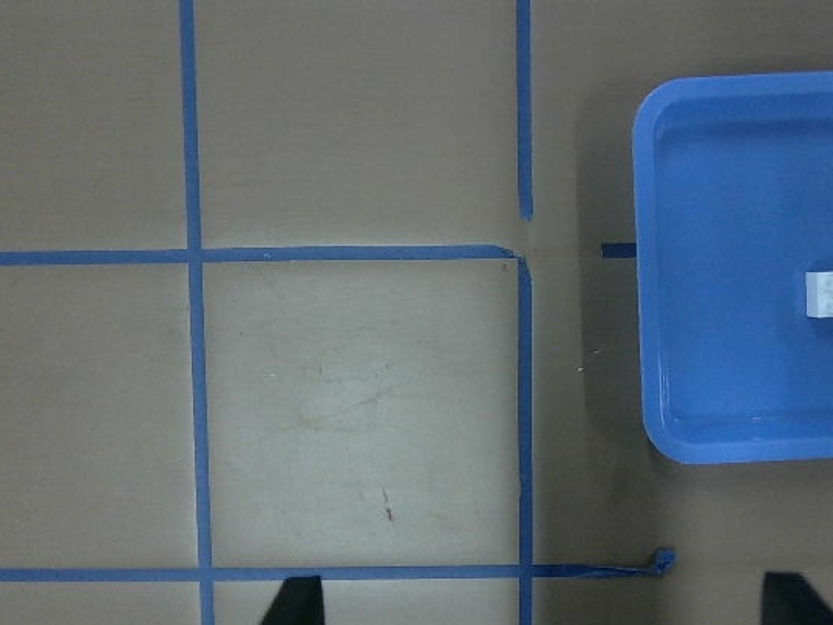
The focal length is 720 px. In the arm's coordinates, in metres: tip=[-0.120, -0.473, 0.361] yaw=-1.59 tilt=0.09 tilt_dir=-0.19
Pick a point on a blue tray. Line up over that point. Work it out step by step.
Blue tray: pixel (773, 178)
Going straight down, the gripper lands at: (505, 387)
Offset right in the picture ≈ 0.198 m
Offset up in the picture ≈ 0.148 m
Picture right, in the arm's axes = (cos(yaw), sin(yaw)) = (cos(-1.59), sin(-1.59)) = (-0.019, -1.000)
Picture up, in the arm's axes = (-sin(yaw), cos(yaw)) = (1.000, -0.019)
Move = offset right · picture right + offset up · picture up = 0.198 · (-0.019, -1.000) + 0.148 · (1.000, -0.019) = (0.144, -0.201) m
New position = tip + move = (-0.120, -0.473) + (0.144, -0.201) = (0.024, -0.674) m
Length of the move = √(0.144² + (-0.201)²) = 0.247 m
Already lined up (within 0.02 m)? 0.247 ≥ 0.02, so no
